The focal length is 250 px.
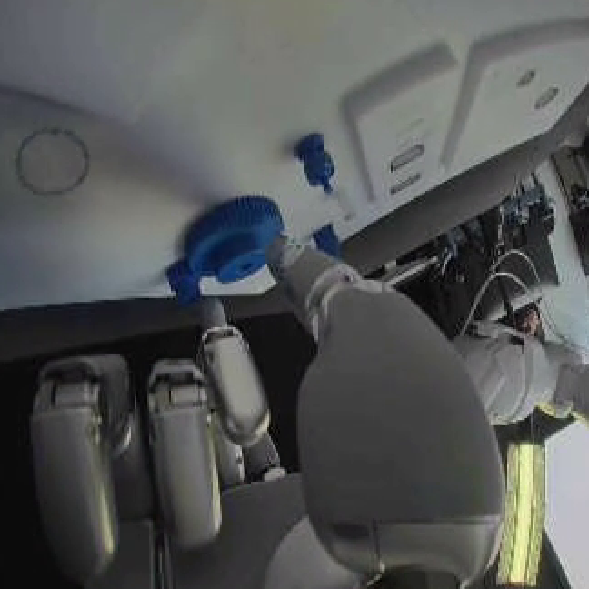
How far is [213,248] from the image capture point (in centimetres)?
13.2

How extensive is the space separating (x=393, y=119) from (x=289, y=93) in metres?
0.05

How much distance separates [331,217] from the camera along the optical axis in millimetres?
202

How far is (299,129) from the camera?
101 mm

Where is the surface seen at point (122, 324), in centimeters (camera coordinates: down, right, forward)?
(1.9, -16.6, 20.3)

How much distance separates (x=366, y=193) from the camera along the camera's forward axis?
0.18m

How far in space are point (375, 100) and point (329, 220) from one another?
11.5cm

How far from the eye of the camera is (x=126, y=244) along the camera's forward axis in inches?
4.19

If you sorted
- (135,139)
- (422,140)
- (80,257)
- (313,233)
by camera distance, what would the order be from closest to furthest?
(135,139), (80,257), (422,140), (313,233)

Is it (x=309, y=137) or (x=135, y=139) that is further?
(x=309, y=137)

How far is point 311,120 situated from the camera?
99mm

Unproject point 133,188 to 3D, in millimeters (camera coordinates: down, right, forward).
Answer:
(-36, -62, 83)

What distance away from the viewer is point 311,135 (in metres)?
0.11

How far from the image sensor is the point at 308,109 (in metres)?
0.09

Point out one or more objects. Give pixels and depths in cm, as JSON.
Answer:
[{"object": "small blue peg", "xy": [315, 160], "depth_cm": 10.8}, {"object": "gear", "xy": [237, 239], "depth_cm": 13.4}]

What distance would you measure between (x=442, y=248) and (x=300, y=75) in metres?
1.38

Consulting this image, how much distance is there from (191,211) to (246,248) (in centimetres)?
3.4
